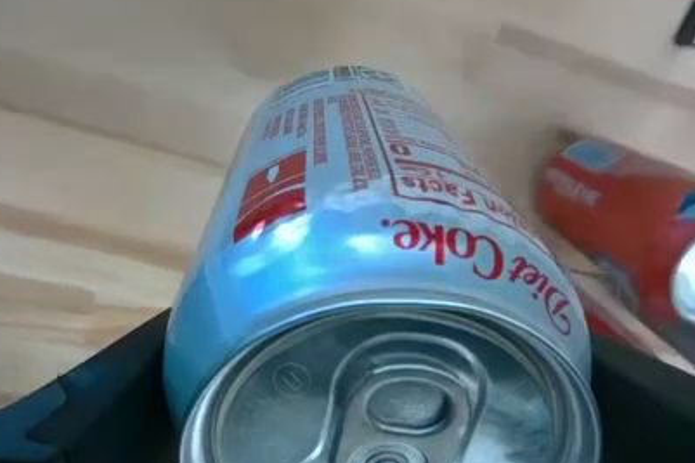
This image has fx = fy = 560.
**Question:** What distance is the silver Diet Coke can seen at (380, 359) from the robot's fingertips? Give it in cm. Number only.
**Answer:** 3.8

